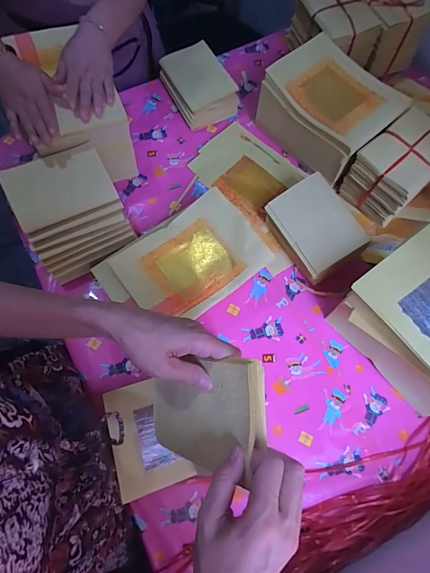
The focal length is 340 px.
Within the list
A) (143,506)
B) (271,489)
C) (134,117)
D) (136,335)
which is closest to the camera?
(271,489)

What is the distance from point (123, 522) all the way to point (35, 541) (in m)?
0.262

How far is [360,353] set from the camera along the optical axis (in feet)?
2.019

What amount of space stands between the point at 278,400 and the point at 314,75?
608 millimetres

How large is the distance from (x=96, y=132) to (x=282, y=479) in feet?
1.878

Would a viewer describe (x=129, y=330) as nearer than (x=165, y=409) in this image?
Yes

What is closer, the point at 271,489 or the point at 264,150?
the point at 271,489

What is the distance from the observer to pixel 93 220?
0.580m

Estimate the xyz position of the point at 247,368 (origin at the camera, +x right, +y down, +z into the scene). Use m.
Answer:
(0.029, 0.073, 0.303)

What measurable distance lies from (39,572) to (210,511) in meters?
0.138

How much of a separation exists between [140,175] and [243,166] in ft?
0.723

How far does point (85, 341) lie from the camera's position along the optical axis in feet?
1.992

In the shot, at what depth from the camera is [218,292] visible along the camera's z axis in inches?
21.72

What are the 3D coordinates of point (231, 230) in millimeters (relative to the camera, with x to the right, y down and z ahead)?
(27, -95, 571)

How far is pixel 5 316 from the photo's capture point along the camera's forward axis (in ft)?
1.058

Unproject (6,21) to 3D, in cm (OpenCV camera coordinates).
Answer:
(-49.9, -63.3, 80.3)

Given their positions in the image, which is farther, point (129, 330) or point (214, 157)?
point (214, 157)

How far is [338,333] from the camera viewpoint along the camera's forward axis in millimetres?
623

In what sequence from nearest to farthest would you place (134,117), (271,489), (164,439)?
1. (271,489)
2. (164,439)
3. (134,117)

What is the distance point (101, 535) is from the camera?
0.350 m

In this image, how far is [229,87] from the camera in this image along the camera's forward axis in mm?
702

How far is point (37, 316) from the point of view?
12.80 inches

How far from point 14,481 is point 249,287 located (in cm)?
46.6
